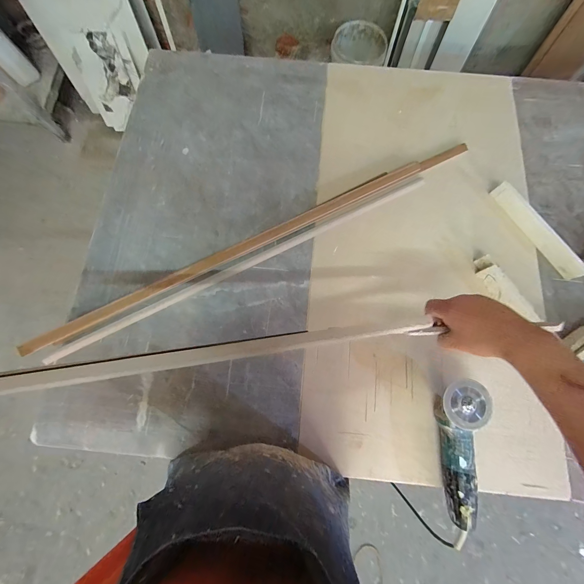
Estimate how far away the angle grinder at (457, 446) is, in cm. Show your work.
Opposite edges: (463, 379), (462, 530)
True span ~ 31.3 cm
Span in pixels = sqrt((463 - 462)**2 + (530 - 379)**2) = 151 px
Focal length ~ 250 px
Depth = focal length * true span / span in pixels = 250 * 31.3 / 151 = 51.8 cm
